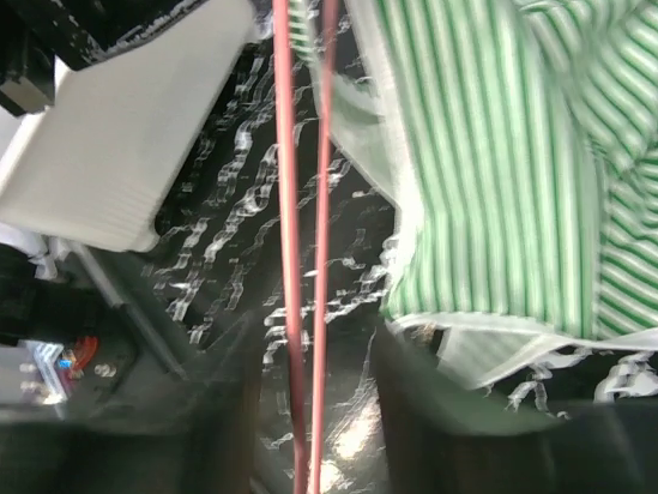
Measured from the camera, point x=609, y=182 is 25.2 centimetres away.
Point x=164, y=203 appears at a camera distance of 51.3 centimetres.
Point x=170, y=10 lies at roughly 11.8 centimetres from the camera.
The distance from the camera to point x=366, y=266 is 36.3 centimetres.
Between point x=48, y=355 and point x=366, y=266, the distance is 40.5 centimetres.
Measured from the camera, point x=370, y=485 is 30.8 centimetres away.
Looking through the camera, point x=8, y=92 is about 10.3 centimetres away.
